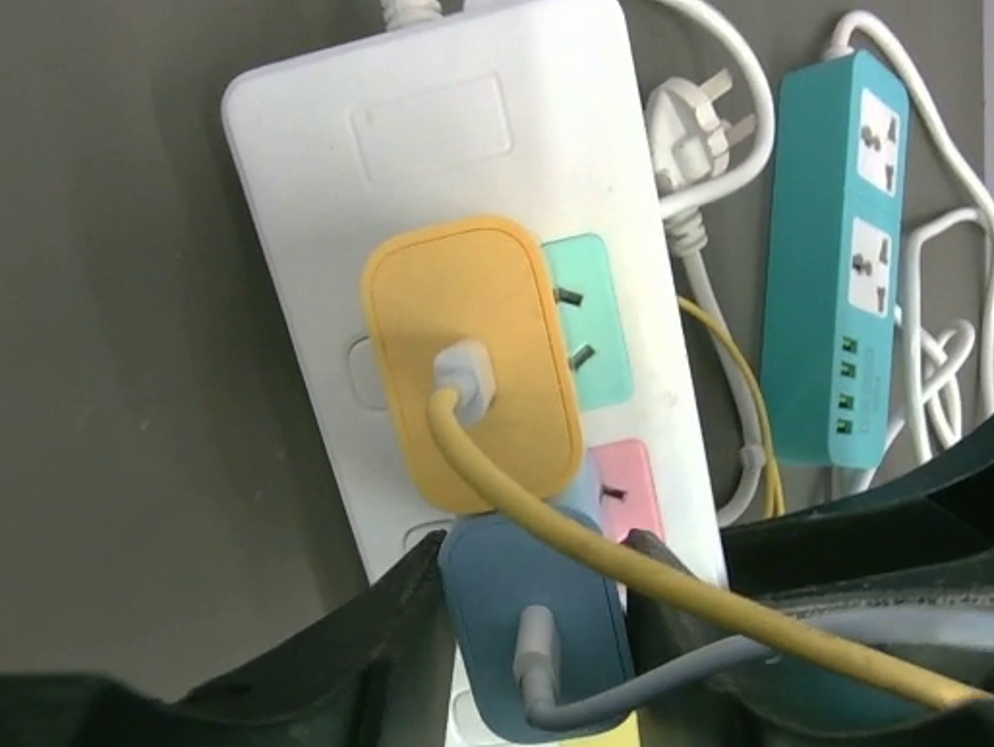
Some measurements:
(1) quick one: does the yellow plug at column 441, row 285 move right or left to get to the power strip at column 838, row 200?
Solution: right
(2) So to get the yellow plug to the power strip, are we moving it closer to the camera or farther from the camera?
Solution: farther
